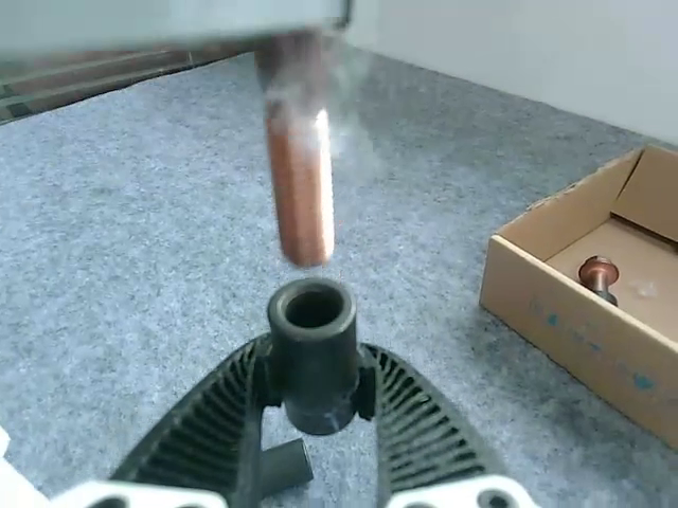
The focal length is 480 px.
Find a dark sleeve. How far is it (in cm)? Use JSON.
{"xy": [310, 349], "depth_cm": 9.7}
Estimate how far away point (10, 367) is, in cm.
26.3
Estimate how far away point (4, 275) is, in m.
0.32
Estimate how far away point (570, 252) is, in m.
0.31
